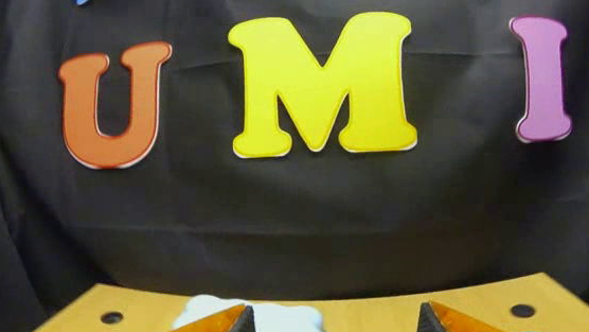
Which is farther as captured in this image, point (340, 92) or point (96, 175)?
point (96, 175)

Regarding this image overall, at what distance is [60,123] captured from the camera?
0.68 meters

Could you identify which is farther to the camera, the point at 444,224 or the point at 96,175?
the point at 96,175

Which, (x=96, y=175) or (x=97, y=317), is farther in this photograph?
(x=96, y=175)

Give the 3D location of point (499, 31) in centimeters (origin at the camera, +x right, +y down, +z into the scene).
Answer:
(39.5, -30.9, 53.4)

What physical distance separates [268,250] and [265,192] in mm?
133

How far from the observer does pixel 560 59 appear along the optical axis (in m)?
0.52

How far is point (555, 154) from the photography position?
542 mm

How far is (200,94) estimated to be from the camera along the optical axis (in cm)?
63.2

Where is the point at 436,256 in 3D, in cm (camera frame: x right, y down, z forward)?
(27.9, 20.6, 60.9)

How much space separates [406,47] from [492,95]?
193 mm

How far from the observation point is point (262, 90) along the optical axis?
1.988 ft

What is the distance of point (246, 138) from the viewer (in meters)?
0.62

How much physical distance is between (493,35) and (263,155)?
52.2cm

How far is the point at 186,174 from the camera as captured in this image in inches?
25.60

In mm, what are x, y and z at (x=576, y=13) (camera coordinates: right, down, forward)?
(622, -407, 494)

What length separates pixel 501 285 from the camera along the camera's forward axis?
58.1 cm

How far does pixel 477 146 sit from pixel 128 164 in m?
0.70

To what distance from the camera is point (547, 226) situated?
0.57m

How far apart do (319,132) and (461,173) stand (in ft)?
0.91

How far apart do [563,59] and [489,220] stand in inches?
16.73
